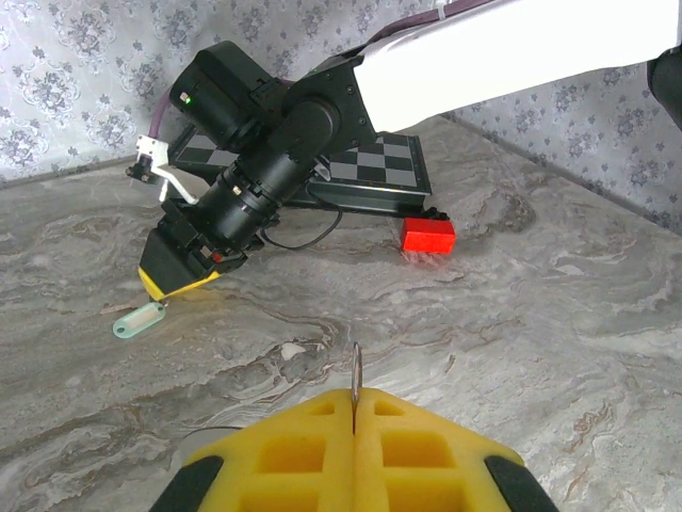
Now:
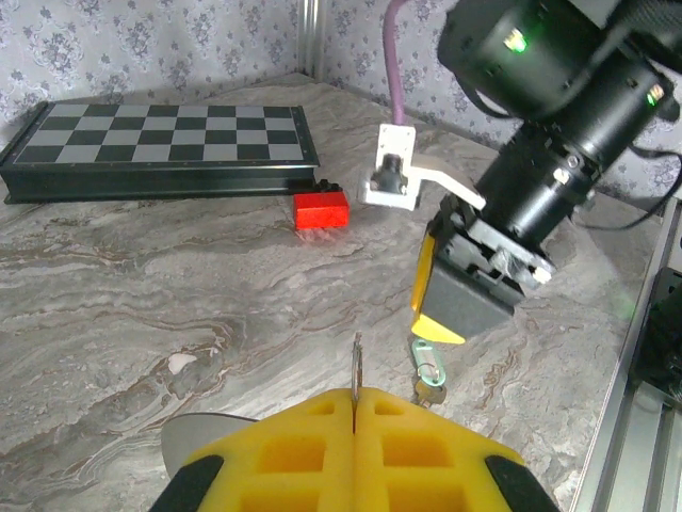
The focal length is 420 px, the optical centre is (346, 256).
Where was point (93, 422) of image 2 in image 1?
[218, 386]
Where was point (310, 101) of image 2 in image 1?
[424, 132]
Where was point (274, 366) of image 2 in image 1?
[372, 370]
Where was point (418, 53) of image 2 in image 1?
[537, 95]
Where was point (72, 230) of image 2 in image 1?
hidden
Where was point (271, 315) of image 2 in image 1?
[373, 324]
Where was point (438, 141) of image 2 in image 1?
[547, 184]
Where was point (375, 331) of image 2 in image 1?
[469, 357]
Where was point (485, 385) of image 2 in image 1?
[575, 431]
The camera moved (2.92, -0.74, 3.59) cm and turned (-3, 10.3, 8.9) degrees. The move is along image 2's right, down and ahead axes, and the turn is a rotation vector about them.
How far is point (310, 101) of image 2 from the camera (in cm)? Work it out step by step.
Same point in image 1: (424, 132)
Lens distortion: small
With the camera's turn undone = (424, 132) rotated by (3, -10.3, -8.9) degrees = (327, 105)
Parallax in x = 327 - 310 = 17 px
Pixels from centre = 327 - 346 = -19 px
Depth = (focal length * move right - pixels from centre * move ahead) / parallax = (420 * 2.92 - (-19) * 3.59) / 17 = (1226.4 - (-68.21)) / 17 = 1294.61 / 17 = 76.2 cm
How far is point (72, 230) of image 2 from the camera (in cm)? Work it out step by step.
Same point in image 1: hidden, so can't triangulate
Depth ≈ 43.9 cm
